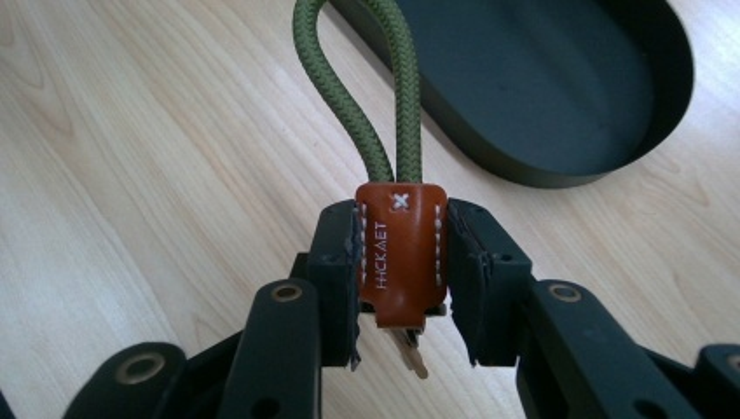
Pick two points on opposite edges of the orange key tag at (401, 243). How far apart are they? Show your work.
Actual size ~ 3.7 cm
Edges: (401, 184), (401, 327)
Size in pixels = 327 - 184 = 143 px
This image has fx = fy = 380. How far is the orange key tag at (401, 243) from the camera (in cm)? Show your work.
Depth = focal length * actual size / size in pixels = 380 * 3.7 / 143 = 9.8 cm
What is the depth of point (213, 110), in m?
0.240
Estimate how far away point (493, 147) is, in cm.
20.9
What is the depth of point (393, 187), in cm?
10.0
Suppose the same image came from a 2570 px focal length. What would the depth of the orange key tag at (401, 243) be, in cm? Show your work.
Depth = focal length * actual size / size in pixels = 2570 * 3.7 / 143 = 66.5 cm
